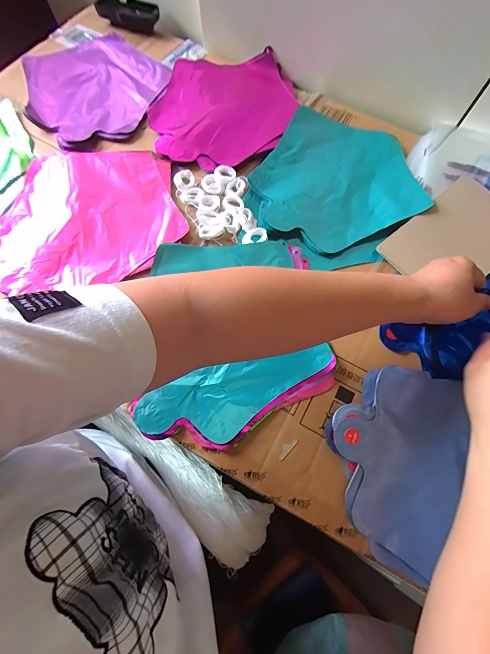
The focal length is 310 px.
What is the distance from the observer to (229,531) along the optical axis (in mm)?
454

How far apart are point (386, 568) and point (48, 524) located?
297 mm

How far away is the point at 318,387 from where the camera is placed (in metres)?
0.345

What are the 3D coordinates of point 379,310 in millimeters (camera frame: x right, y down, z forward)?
(120, -15, 271)

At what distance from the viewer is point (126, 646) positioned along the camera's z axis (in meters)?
0.171

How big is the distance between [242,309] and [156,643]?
219 mm

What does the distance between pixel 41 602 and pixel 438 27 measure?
1039 mm

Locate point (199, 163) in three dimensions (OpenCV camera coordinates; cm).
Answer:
(-6.7, -24.3, 45.4)

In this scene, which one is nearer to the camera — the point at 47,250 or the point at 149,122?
the point at 47,250

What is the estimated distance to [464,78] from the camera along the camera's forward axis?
68.8 cm

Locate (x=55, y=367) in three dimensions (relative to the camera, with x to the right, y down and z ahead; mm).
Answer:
(-102, 22, 164)

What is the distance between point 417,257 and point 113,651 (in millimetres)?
461

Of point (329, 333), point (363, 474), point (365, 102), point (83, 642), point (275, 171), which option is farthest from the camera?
point (365, 102)

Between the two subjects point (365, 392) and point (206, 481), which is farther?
point (206, 481)

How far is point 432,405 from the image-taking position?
33.2 cm

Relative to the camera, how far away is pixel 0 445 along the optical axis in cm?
17.0

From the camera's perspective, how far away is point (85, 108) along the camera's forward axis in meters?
0.493

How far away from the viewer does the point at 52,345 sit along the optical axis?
6.41 inches

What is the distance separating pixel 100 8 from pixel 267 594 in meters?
1.145

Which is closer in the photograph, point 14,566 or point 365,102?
point 14,566

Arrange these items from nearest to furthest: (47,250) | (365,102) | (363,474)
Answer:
(363,474) → (47,250) → (365,102)

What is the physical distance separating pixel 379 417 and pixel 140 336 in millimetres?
263

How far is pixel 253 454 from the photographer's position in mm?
325
